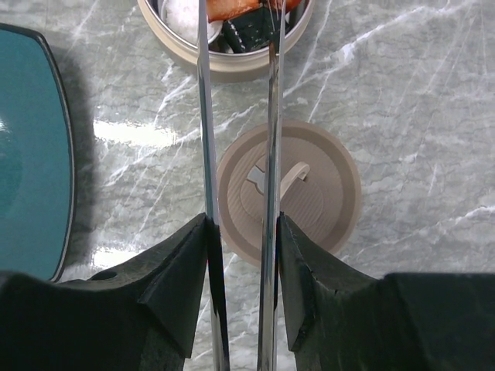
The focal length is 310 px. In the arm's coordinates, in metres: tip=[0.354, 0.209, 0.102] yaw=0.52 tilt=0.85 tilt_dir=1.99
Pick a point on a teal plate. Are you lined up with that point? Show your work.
Teal plate: pixel (36, 148)
Spot straight below the gripper: (235, 205)
Gap right in the image ≈ -0.137 m
Gap up in the image ≈ 0.041 m
Image right, in the arm's axes = (cos(yaw), sin(yaw)) = (cos(0.52), sin(0.52)) = (0.868, 0.497)
Image up, in the arm's axes = (-sin(yaw), cos(yaw)) = (-0.497, 0.868)
Move = gap right × image right + gap up × image up = -0.137 × (0.868, 0.497) + 0.041 × (-0.497, 0.868) = (-0.139, -0.033) m
Goal = tip + move = (0.354, 0.209) + (-0.139, -0.033) = (0.215, 0.176) m
Length of the move = √((-0.139)² + (-0.033)²) = 0.143 m
Lined up (within 0.02 m)? 0.143 ≥ 0.02, so no
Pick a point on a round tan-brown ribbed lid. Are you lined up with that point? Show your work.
Round tan-brown ribbed lid: pixel (320, 177)
Spot straight below the gripper: (235, 205)
Gap right in the image ≈ 0.066 m
Gap up in the image ≈ 0.021 m
Image right, in the arm's axes = (cos(yaw), sin(yaw)) = (cos(0.52), sin(0.52)) = (0.868, 0.497)
Image up, in the arm's axes = (-sin(yaw), cos(yaw)) = (-0.497, 0.868)
Move = gap right × image right + gap up × image up = 0.066 × (0.868, 0.497) + 0.021 × (-0.497, 0.868) = (0.047, 0.051) m
Goal = tip + move = (0.354, 0.209) + (0.047, 0.051) = (0.401, 0.260) m
Length of the move = √(0.047² + 0.051²) = 0.069 m
Lined up (within 0.02 m)? 0.069 ≥ 0.02, so no
